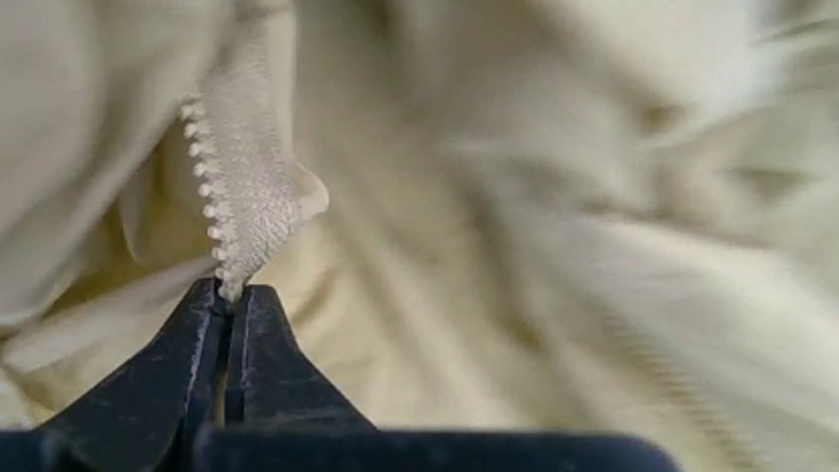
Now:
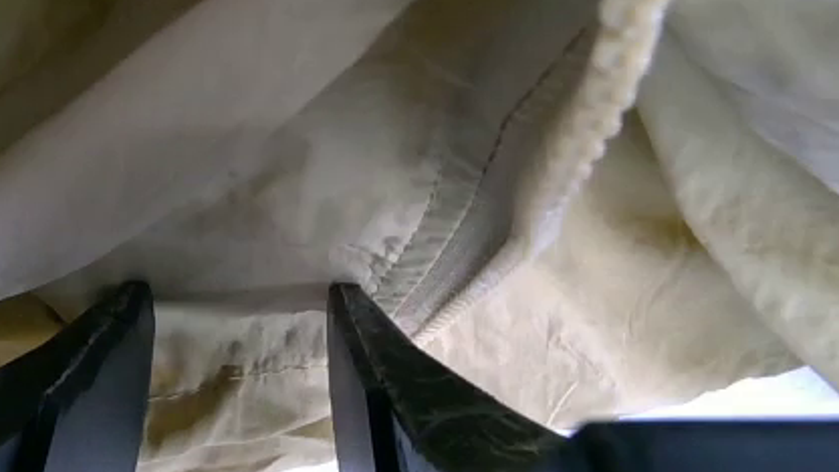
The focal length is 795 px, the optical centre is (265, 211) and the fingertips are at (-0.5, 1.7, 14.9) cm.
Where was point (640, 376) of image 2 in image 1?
[502, 415]
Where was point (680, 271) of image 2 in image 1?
[538, 366]
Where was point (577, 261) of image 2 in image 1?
[474, 346]
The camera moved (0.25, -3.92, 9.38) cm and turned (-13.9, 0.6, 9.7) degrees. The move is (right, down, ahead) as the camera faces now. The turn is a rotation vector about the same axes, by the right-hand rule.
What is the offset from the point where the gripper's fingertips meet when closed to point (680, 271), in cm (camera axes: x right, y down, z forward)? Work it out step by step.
Match in image 1: (538, 366)
Lens distortion: small
Corrected for the turn = (538, 366) rotated by (13.9, -0.6, -9.7) degrees = (532, 125)
Disparity in x = 532 - 680 = -148 px
Pixels from centre = 532 - 265 = 267 px
Depth = (focal length * move right - pixels from centre * move ahead) / disparity = (795 * 0.25 - 267 * 9.38) / (-148) = (198.75 - 2504.46) / (-148) = -2305.71 / (-148) = 15.6 cm
Right of the camera = (x - centre x) * depth / focal length = (680 - 265) * 15.6 / 795 = 8.1 cm
Down from the camera = (y - centre y) * depth / focal length = (271 - 211) * 15.6 / 795 = 1.2 cm
Offset = (right, down, depth) - fingertips = (8.1, 1.2, 15.6) - (-0.5, 1.7, 14.9) = (8.6, -0.5, 0.7) cm
Is that point where the fingertips would close? no
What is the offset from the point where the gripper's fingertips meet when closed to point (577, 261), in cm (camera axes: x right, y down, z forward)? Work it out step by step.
Match in image 1: (474, 346)
Lens distortion: small
Corrected for the turn = (474, 346) rotated by (13.9, -0.6, -9.7) degrees = (467, 116)
Disparity in y = 116 - 261 = -145 px
Pixels from centre = 116 - 211 = -95 px
Depth = (focal length * move down - pixels from centre * move ahead) / disparity = (795 * (-3.92) - (-95) * 9.38) / (-145) = (-3116.4 - (-891.1)) / (-145) = -2225.3 / (-145) = 15.3 cm
Right of the camera = (x - centre x) * depth / focal length = (577 - 265) * 15.3 / 795 = 6.0 cm
Down from the camera = (y - centre y) * depth / focal length = (261 - 211) * 15.3 / 795 = 1.0 cm
Offset = (right, down, depth) - fingertips = (6.0, 1.0, 15.3) - (-0.5, 1.7, 14.9) = (6.5, -0.7, 0.4) cm
Is that point where the fingertips would close? no
